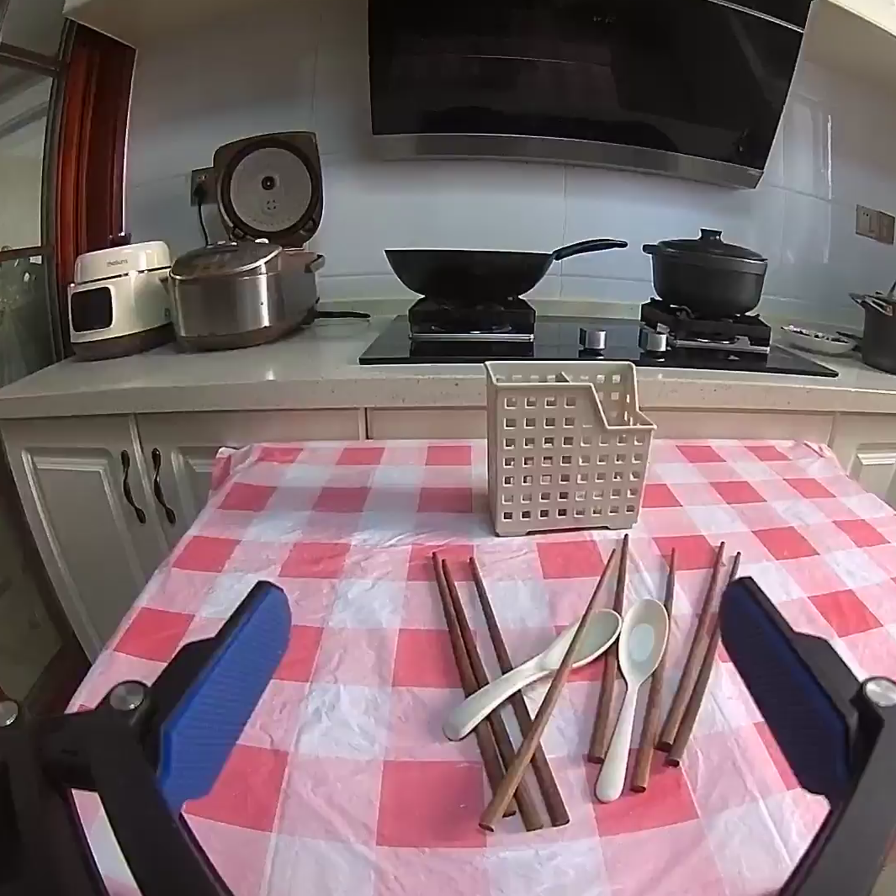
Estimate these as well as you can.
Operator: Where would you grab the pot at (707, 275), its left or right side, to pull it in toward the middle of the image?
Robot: left
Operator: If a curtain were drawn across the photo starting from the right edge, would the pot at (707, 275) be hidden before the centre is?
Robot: yes
